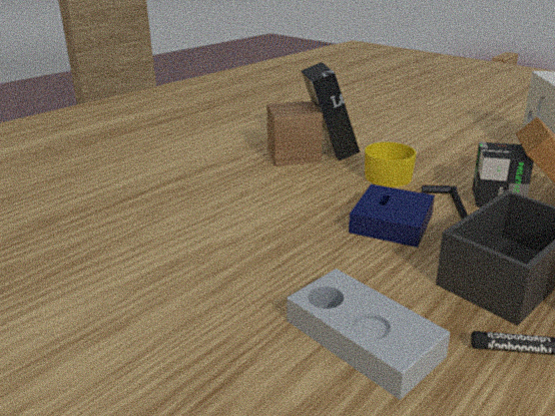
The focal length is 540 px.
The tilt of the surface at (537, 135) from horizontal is 48 degrees.
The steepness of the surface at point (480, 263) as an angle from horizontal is 90 degrees.
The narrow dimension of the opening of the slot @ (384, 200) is 7 mm.
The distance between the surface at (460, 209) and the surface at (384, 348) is 212 mm.
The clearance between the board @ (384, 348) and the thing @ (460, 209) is 131 mm.
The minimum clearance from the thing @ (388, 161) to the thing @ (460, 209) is 17 mm.
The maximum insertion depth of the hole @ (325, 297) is 16 mm.
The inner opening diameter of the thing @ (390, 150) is 49 mm.
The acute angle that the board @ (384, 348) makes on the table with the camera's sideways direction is 48 degrees.
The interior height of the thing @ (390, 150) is 22 mm.
